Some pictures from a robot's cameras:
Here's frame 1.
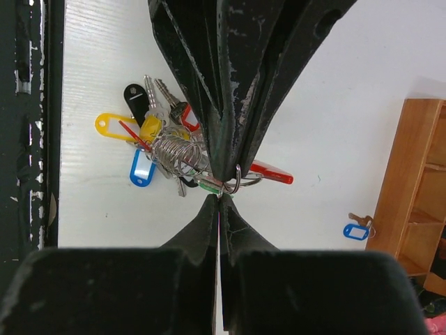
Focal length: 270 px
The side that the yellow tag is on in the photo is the left.
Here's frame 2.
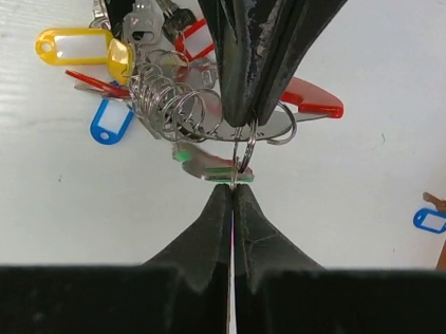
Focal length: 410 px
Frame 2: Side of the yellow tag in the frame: left.
